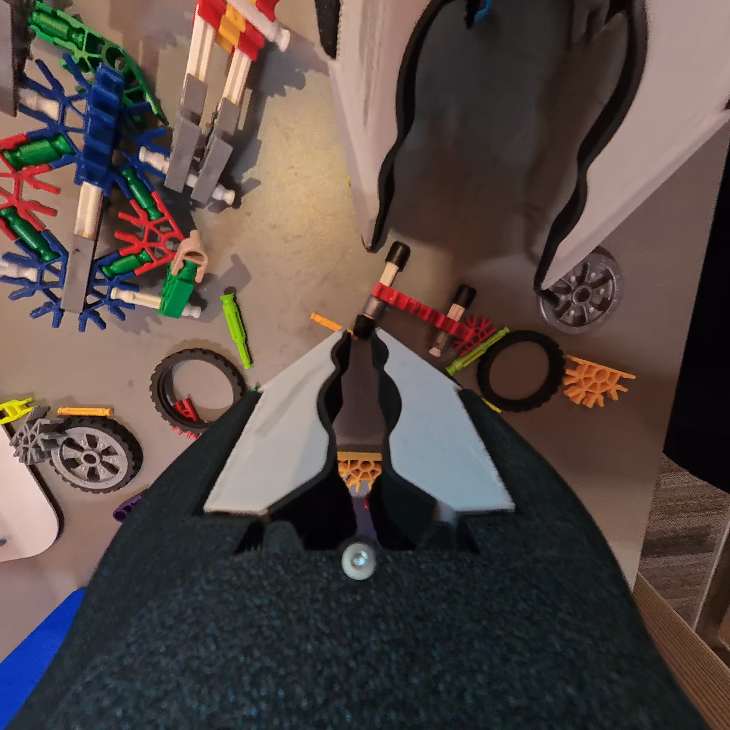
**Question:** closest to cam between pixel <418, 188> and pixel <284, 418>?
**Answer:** pixel <284, 418>

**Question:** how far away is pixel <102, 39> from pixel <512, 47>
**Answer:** roughly 15.6 cm

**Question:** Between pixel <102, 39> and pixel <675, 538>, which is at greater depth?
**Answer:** pixel <675, 538>

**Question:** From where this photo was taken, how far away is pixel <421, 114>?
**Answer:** roughly 13.0 cm

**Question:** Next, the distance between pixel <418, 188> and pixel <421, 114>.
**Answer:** roughly 2.8 cm

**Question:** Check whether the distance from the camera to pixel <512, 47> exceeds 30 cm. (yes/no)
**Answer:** no

